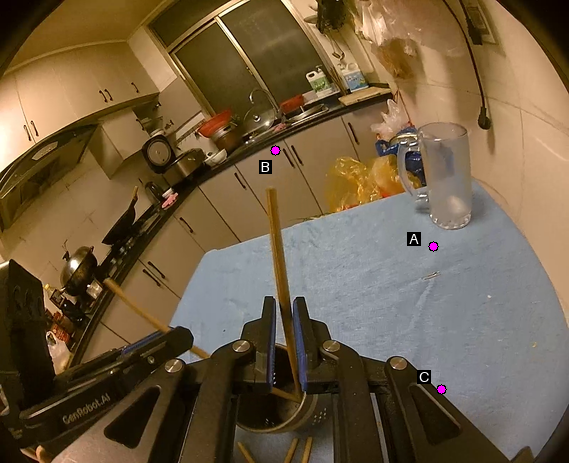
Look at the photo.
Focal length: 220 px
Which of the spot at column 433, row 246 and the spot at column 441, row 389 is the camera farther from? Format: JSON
{"estimate": "spot at column 433, row 246"}

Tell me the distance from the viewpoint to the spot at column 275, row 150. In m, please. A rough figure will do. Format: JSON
{"estimate_m": 1.24}

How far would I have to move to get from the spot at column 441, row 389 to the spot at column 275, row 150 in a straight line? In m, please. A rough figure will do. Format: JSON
{"estimate_m": 1.33}

